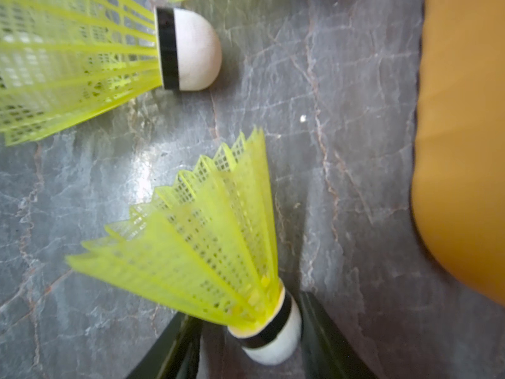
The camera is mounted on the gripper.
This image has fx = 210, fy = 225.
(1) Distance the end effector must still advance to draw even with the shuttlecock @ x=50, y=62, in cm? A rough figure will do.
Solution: 1 centimeter
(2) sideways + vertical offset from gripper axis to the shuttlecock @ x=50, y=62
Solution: left 6.1 centimeters / up 9.0 centimeters
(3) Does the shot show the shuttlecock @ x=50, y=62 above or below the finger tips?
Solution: above
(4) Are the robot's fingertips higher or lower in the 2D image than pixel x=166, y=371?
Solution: higher
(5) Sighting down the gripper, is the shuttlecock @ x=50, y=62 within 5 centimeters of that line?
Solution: no
